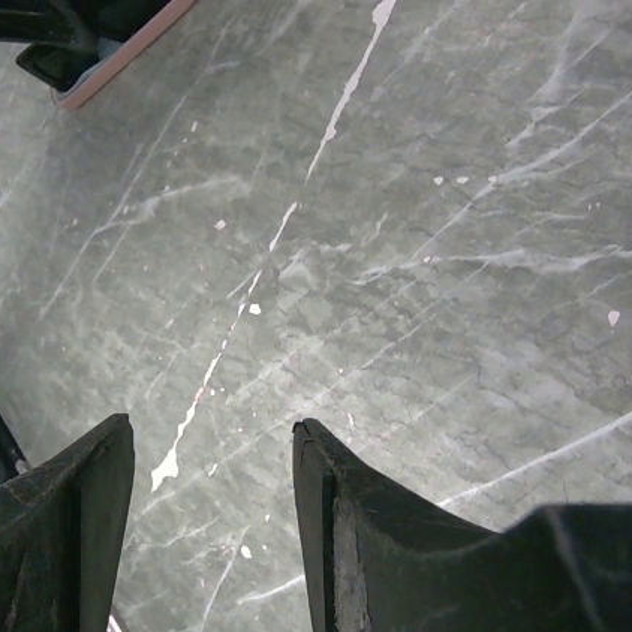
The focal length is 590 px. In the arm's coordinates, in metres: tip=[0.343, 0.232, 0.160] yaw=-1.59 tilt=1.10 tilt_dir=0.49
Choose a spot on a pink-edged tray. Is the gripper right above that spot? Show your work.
Pink-edged tray: at (116, 68)
Going straight down, the gripper lands at: (465, 397)
Error right in the picture ≈ -0.251 m
Error up in the picture ≈ 0.229 m
Picture right, in the arm's axes = (cos(yaw), sin(yaw)) = (cos(-1.59), sin(-1.59)) = (-0.019, -1.000)
Picture up, in the arm's axes = (-sin(yaw), cos(yaw)) = (1.000, -0.019)
Move = error right · picture right + error up · picture up = -0.251 · (-0.019, -1.000) + 0.229 · (1.000, -0.019) = (0.234, 0.247) m
New position = tip + move = (0.343, 0.232) + (0.234, 0.247) = (0.577, 0.479) m
Length of the move = √(0.234² + 0.247²) = 0.340 m
Lined up (within 0.02 m)? 0.340 ≥ 0.02, so no
